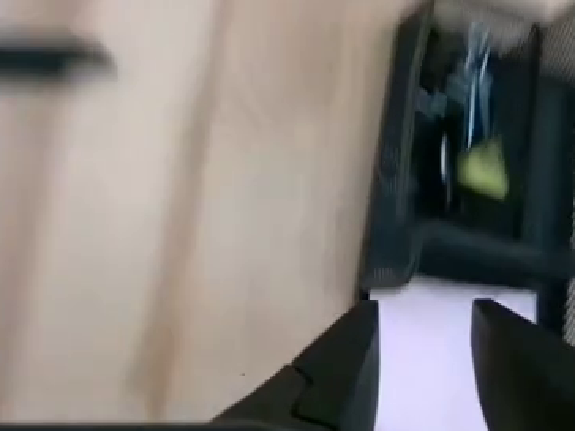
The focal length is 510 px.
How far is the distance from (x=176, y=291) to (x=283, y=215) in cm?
4.9

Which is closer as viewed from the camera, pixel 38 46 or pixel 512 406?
pixel 512 406

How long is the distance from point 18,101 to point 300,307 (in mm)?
121

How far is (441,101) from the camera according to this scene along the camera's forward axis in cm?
21.1

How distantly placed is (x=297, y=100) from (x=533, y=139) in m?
0.103

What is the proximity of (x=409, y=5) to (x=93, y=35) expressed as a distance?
0.132 meters

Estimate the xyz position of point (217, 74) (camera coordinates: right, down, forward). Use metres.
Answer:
(-0.026, -0.054, 0.206)

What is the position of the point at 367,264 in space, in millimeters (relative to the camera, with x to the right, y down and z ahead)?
(33, 20, 206)

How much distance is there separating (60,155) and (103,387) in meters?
0.080

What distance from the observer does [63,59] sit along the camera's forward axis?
0.191 metres

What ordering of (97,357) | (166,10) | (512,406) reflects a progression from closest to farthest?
1. (512,406)
2. (97,357)
3. (166,10)

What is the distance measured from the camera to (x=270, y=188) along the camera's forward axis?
205 mm

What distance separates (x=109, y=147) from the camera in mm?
194

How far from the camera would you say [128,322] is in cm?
18.7

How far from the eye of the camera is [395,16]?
0.228 meters

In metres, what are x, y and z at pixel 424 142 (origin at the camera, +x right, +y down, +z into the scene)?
(0.057, -0.030, 0.207)

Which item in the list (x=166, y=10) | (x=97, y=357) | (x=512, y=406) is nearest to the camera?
(x=512, y=406)

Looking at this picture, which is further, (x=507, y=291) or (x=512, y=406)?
(x=507, y=291)

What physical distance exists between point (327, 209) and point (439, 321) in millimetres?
68

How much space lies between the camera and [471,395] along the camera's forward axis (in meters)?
0.209

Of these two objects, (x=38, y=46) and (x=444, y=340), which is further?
(x=444, y=340)

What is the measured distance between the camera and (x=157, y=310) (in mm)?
190

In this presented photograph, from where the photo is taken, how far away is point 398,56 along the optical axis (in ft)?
0.724
